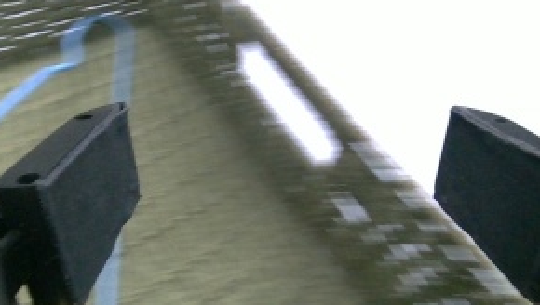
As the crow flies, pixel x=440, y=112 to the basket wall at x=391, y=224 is 19.6 cm.
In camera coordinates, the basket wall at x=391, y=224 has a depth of 18.9 cm.
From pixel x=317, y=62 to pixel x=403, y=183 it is 20.5 cm.
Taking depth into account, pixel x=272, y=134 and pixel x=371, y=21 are 20.7 cm apart.
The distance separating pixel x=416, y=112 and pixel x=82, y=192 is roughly 31.3 cm.
